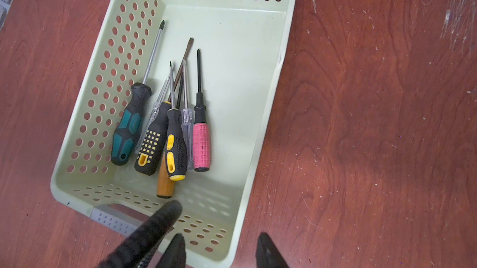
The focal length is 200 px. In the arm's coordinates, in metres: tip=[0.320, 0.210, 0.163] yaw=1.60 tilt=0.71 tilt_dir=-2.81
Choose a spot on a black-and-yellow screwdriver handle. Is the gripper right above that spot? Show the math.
Black-and-yellow screwdriver handle: at (176, 152)
Where the gripper would land: (258, 205)
Gap right in the image ≈ -0.091 m
Gap up in the image ≈ 0.058 m
Image right, in the arm's axes = (cos(yaw), sin(yaw)) = (cos(1.60), sin(1.60)) = (-0.029, 1.000)
Image up, in the arm's axes = (-sin(yaw), cos(yaw)) = (-1.000, -0.029)
Move = gap right × image right + gap up × image up = -0.091 × (-0.029, 1.000) + 0.058 × (-1.000, -0.029) = (-0.055, -0.093) m
Goal = tip + move = (0.320, 0.210) + (-0.055, -0.093) = (0.265, 0.117) m
Distance to move = √((-0.055)² + (-0.093)²) = 0.108 m
Lined up (within 0.02 m)? 0.108 ≥ 0.02, so no
